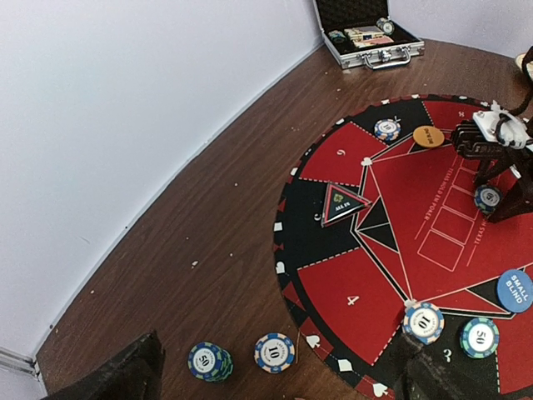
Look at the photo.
Operator: the depth at the blue chip at pixel (515, 285)?
Robot: about 0.212 m
Operator: Gripper needs to go left or right to reach the blue chip at pixel (515, 285)?
Robot: right
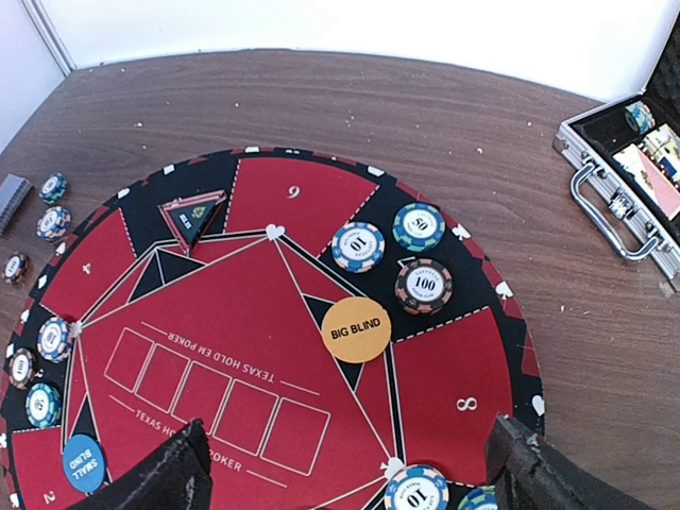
Operator: the depth at the case at pixel (641, 202)?
Robot: about 0.254 m
Operator: Gripper needs to go left or right to reach the case at pixel (641, 202)?
Robot: right
